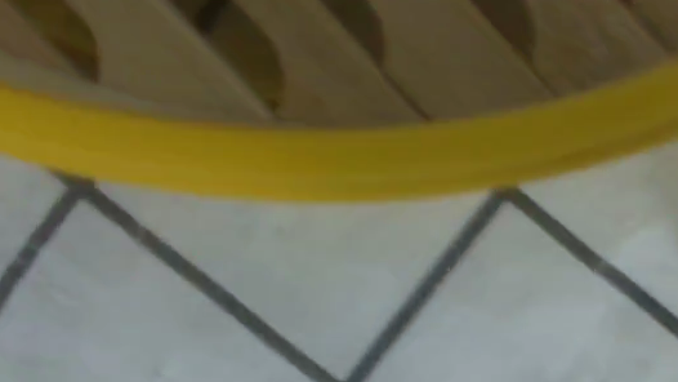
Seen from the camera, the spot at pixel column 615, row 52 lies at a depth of 15.9 centimeters.
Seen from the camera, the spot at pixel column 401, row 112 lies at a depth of 16.6 centimeters.
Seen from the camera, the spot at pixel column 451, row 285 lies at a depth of 18.5 centimeters.
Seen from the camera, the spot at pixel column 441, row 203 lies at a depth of 18.4 centimeters.
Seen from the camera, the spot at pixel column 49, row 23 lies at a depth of 17.1 centimeters.
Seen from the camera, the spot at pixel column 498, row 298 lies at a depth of 18.3 centimeters.
